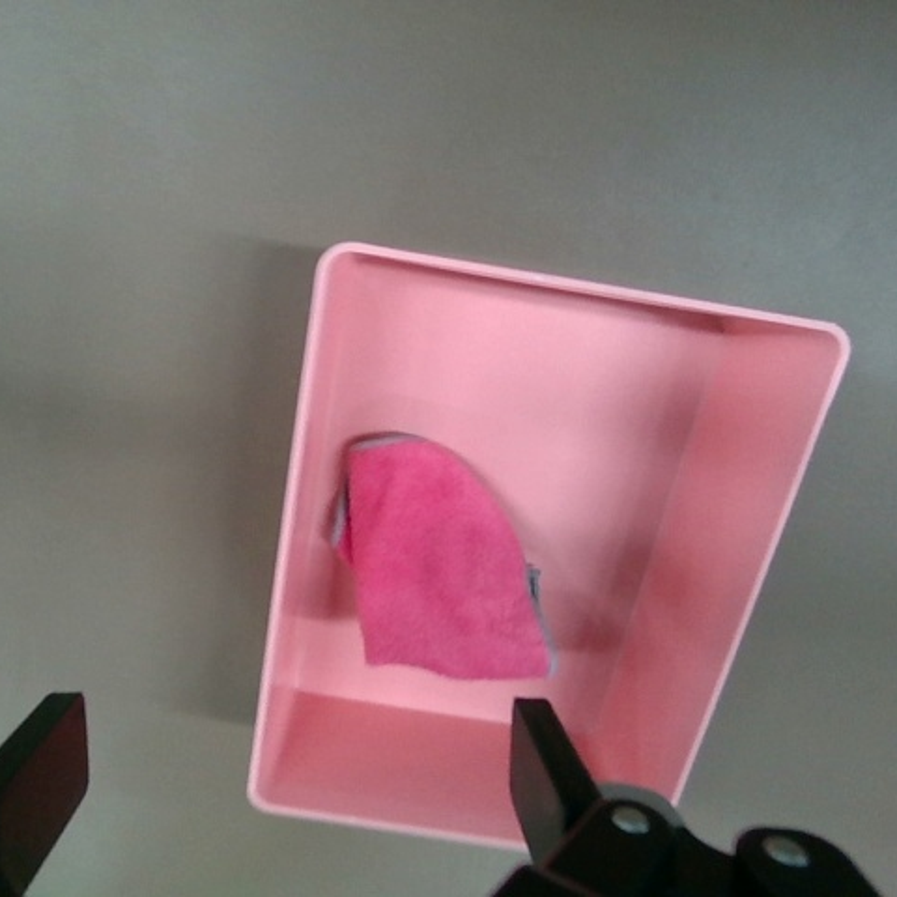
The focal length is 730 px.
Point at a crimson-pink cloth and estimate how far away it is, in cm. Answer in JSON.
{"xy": [427, 537], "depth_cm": 42.4}
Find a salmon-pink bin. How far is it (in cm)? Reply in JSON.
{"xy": [638, 425], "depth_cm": 43.7}
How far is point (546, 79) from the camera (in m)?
0.38
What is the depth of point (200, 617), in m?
0.49
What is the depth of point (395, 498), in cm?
43.0
